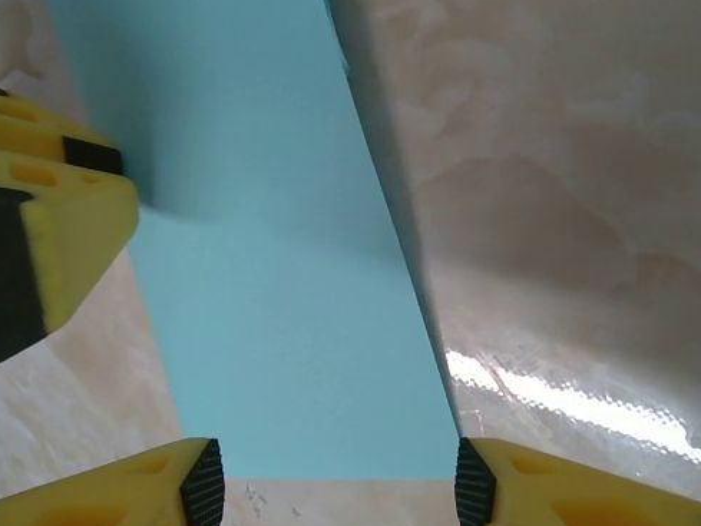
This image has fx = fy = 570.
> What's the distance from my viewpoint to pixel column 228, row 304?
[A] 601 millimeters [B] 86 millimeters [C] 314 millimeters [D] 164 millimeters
[D] 164 millimeters
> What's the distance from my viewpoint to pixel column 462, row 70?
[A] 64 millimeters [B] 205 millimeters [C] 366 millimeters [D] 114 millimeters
[D] 114 millimeters
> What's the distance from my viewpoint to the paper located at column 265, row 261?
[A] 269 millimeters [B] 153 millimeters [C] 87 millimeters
[B] 153 millimeters
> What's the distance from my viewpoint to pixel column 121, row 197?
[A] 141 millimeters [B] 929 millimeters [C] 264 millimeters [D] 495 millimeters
[A] 141 millimeters
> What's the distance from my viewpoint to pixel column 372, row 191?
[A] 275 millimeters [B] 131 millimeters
[B] 131 millimeters
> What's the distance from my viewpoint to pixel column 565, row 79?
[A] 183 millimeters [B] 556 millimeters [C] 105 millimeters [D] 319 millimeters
[C] 105 millimeters
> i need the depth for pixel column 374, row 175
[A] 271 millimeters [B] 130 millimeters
[B] 130 millimeters
